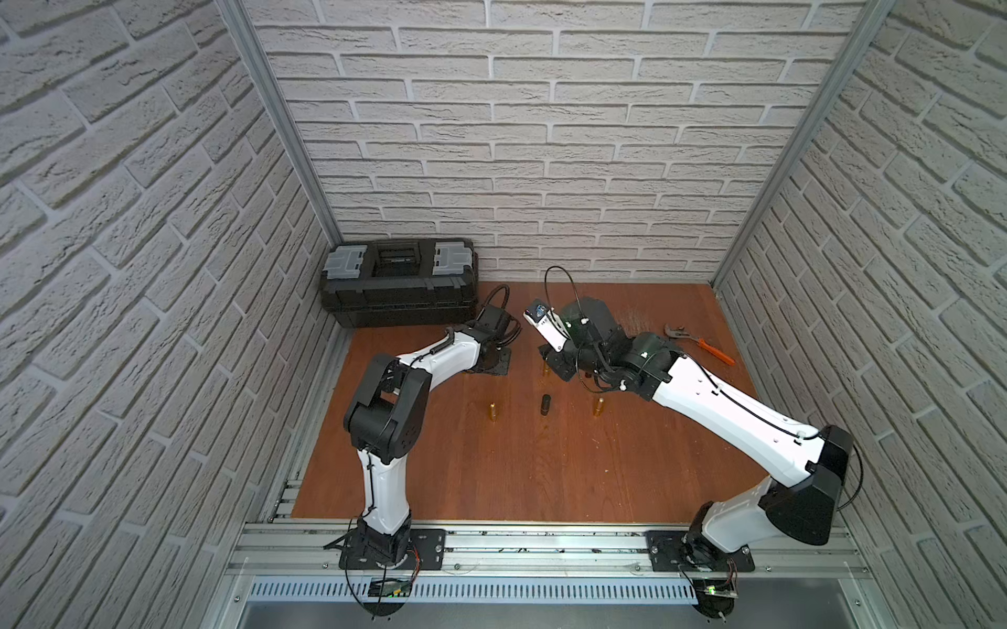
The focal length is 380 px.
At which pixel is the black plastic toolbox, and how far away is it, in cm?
(404, 281), 98.2 cm
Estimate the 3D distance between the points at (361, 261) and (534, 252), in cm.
50.5
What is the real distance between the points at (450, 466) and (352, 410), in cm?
39.9
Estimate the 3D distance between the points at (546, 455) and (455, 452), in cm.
21.1
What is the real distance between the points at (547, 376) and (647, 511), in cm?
38.2
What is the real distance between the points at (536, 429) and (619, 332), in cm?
45.9
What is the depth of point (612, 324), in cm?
54.4
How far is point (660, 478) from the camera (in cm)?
85.1
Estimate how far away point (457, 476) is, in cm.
85.0
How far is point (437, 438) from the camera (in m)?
0.902
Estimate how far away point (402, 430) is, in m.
0.510
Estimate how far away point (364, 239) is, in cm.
117.6
